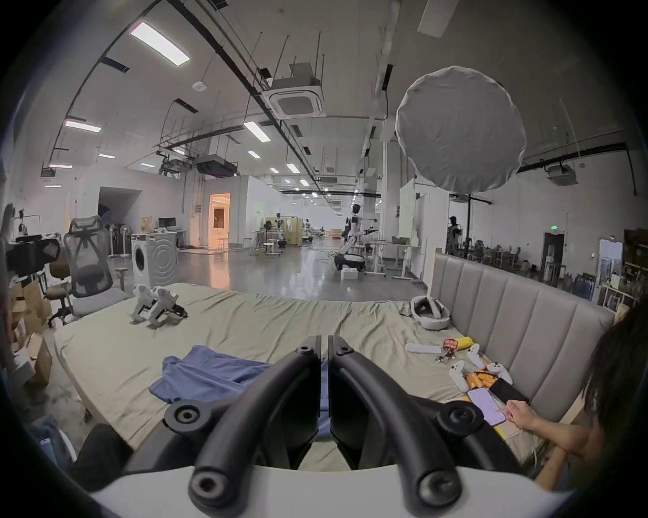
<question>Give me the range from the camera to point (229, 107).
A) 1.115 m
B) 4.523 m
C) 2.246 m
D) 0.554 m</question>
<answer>B) 4.523 m</answer>
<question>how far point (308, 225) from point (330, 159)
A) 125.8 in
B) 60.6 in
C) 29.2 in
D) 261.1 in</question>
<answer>A) 125.8 in</answer>
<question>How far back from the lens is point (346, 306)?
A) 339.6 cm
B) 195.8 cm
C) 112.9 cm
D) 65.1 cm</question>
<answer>C) 112.9 cm</answer>
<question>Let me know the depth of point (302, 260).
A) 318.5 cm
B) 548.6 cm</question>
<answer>B) 548.6 cm</answer>
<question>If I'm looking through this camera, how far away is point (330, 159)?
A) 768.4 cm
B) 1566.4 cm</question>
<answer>A) 768.4 cm</answer>
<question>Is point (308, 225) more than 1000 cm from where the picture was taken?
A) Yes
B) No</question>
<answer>B) No</answer>
